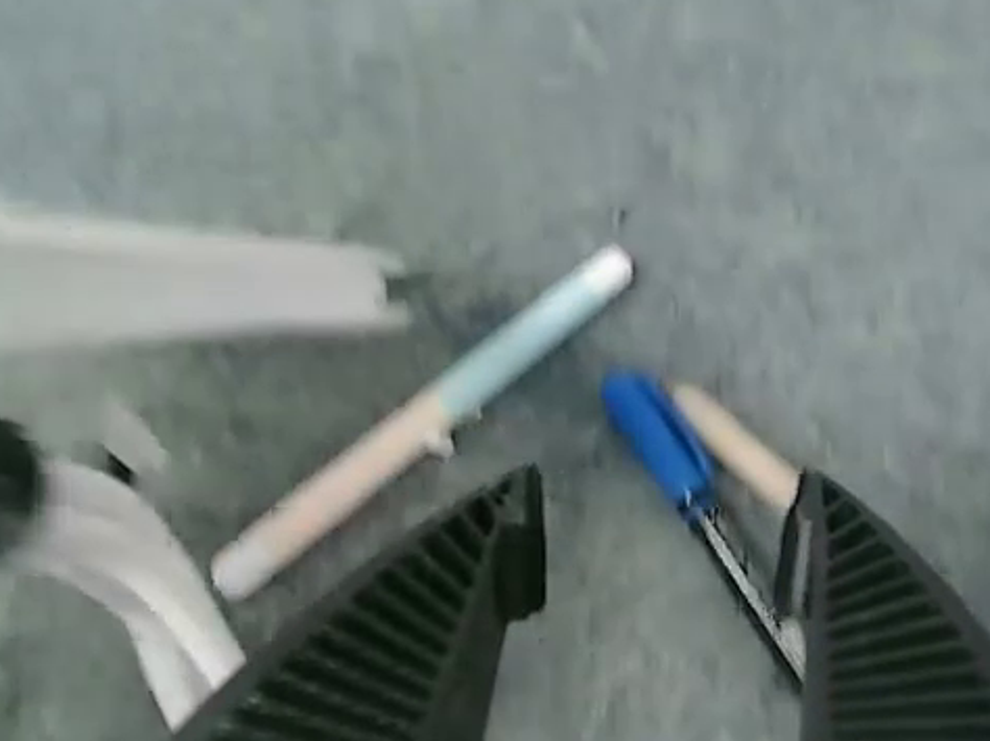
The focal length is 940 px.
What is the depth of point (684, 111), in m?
0.33
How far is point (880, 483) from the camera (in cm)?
26.2
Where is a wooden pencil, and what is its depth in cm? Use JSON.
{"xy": [734, 443], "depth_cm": 26.1}
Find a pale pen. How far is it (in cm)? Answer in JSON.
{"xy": [450, 393], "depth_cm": 26.8}
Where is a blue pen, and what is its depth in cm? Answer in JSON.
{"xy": [656, 431], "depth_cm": 25.2}
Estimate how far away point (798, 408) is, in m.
0.27
